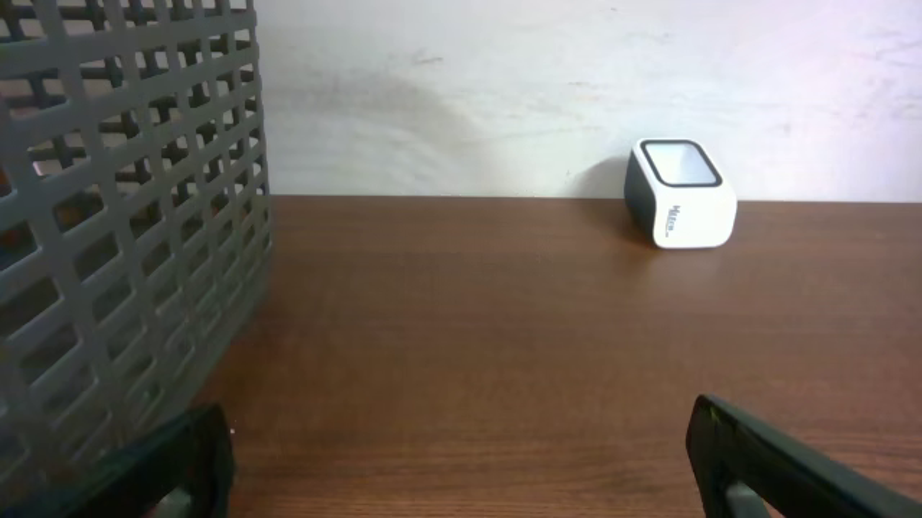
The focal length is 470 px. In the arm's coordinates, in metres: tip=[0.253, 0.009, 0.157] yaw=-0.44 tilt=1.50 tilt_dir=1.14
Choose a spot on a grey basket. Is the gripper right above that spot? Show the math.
Grey basket: at (136, 229)
Going straight down, the gripper lands: below the picture
Offset right in the picture ~ -0.162 m
Offset up in the picture ~ 0.140 m
Picture right, in the arm's axes = (cos(yaw), sin(yaw)) = (cos(-0.44), sin(-0.44)) = (0.905, -0.426)
Picture up, in the arm's axes = (-sin(yaw), cos(yaw)) = (0.426, 0.905)
Move = offset right * picture right + offset up * picture up = -0.162 * (0.905, -0.426) + 0.140 * (0.426, 0.905) = (-0.087, 0.196) m
New position = tip + move = (0.253, 0.009) + (-0.087, 0.196) = (0.166, 0.205) m
Length of the move = sqrt((-0.087)**2 + 0.196**2) = 0.214 m
Lined up (within 0.02 m)? 0.214 >= 0.02, so no
